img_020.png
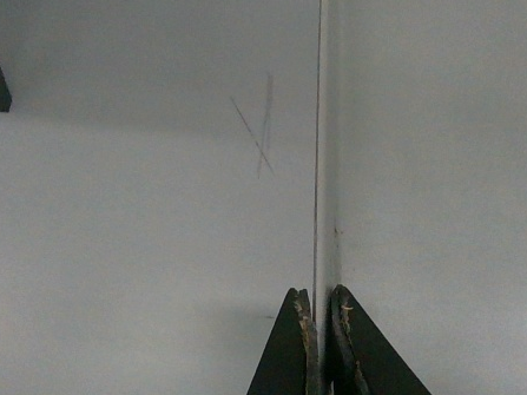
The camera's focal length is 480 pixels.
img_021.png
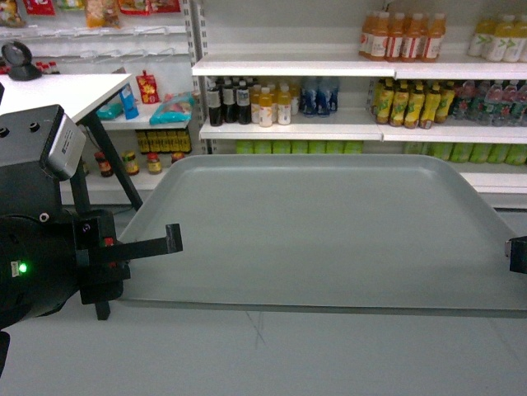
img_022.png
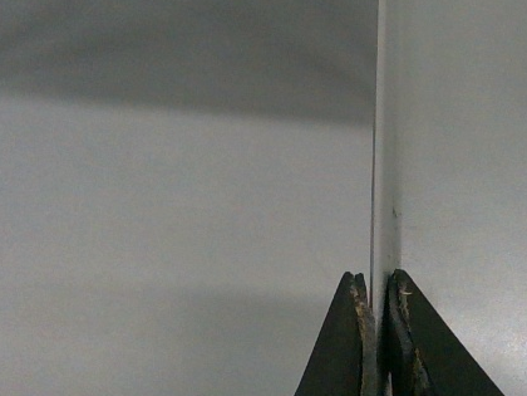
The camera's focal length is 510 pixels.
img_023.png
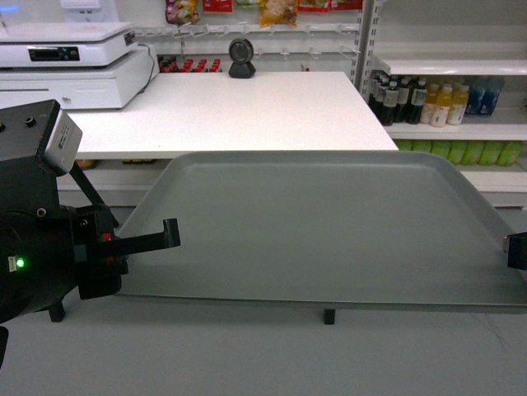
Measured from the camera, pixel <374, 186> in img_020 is 4.8 inches away.
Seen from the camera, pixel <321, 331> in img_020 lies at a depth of 3.7 inches.
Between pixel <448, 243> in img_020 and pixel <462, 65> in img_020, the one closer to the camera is pixel <448, 243> in img_020.
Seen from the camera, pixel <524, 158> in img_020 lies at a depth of 5.2 inches.
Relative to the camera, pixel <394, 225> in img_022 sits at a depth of 4.6 inches.
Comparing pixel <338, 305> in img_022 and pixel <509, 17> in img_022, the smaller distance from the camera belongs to pixel <338, 305> in img_022.
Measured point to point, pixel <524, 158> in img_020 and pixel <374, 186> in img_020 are 1.8 inches apart.
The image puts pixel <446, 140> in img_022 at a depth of 5.0 inches.
